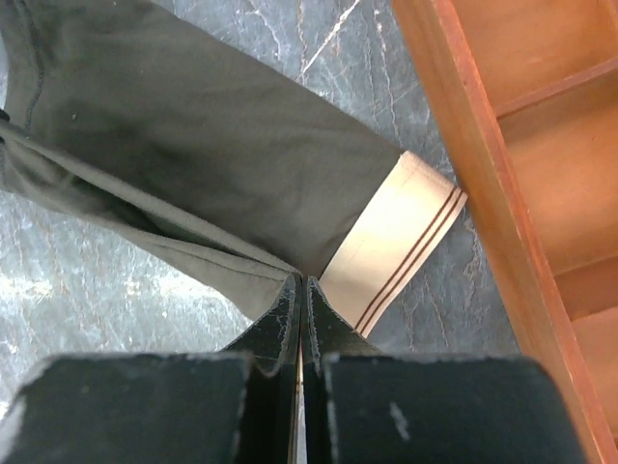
1. The cream waistband seen at (396, 237) — depth, in centimeters? Return JSON.
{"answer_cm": 17.4}
2. Could you estimate how far pixel (234, 188) is from the camera, in centimeters? Return JSON.
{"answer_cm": 18.9}
3. Let me check the distance from the cream waistband seen at (396, 237) to pixel (576, 362). Give it in centimeters. Return JSON.
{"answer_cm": 8.3}
4. Could you estimate how far the brown wooden compartment tray seen at (483, 184) is from the camera, in centimeters? Return JSON.
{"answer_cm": 15.3}
5. What distance separates pixel (108, 43) from the camera, in centimeters? Return JSON.
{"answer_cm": 18.8}
6. Check which of pixel (270, 437) and pixel (66, 157) is farther from the camera. Return JSON.
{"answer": "pixel (66, 157)"}
7. Is pixel (576, 362) more in the foreground than pixel (514, 125)? Return JSON.
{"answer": true}
